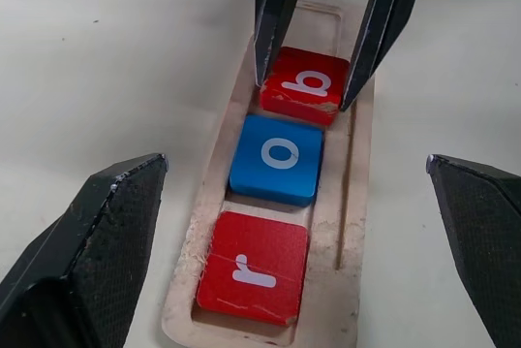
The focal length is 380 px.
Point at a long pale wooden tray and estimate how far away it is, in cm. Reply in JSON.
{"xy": [320, 342], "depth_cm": 11.5}
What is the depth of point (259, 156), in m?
0.144
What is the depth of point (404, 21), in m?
0.137
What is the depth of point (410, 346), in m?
0.120
